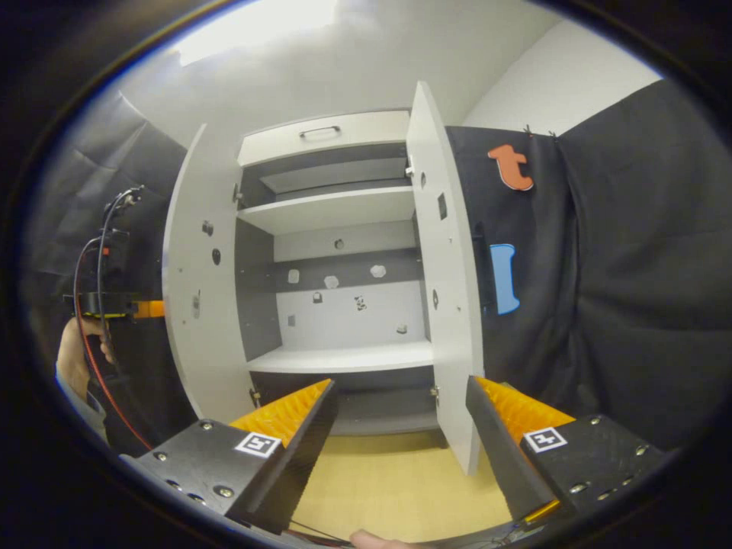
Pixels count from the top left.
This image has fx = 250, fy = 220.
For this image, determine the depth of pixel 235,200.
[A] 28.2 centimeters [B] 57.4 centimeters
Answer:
B
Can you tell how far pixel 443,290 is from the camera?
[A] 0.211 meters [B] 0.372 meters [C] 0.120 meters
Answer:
B
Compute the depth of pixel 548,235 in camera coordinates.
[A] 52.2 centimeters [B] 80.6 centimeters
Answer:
B
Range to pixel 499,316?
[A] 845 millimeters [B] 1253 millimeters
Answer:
A
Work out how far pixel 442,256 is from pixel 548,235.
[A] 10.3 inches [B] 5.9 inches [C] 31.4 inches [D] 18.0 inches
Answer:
C
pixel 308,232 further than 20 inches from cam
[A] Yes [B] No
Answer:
A
